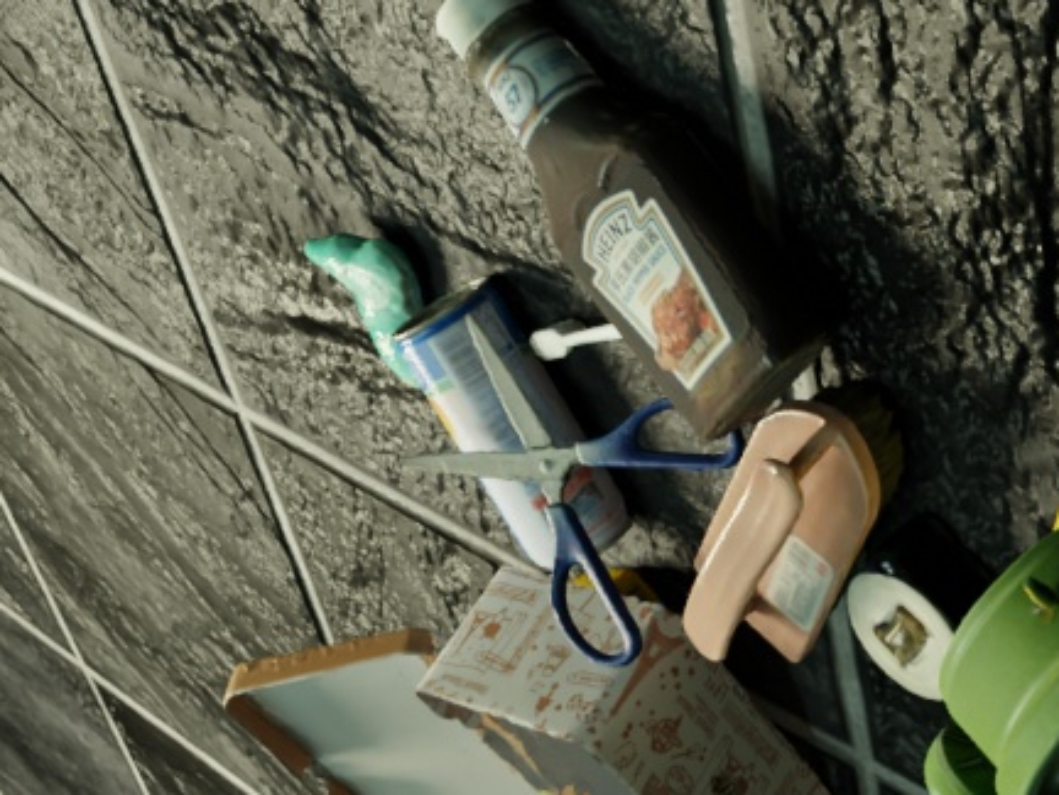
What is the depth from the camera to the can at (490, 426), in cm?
104.0
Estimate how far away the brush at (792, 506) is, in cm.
89.6
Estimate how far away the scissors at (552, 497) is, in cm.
97.5
